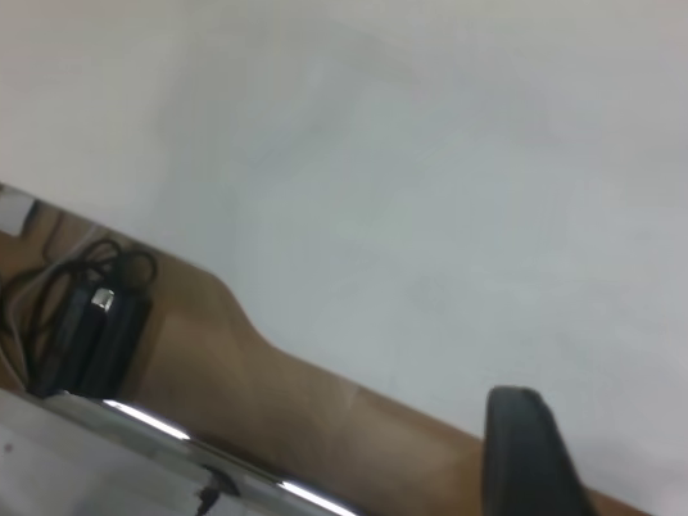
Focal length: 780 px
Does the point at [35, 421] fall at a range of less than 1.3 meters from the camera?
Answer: yes
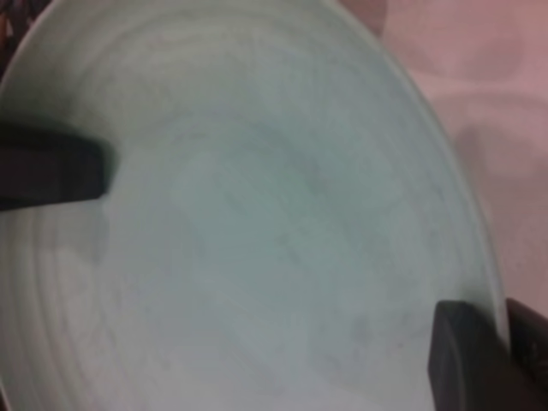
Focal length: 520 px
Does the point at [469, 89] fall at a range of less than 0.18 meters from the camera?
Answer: no
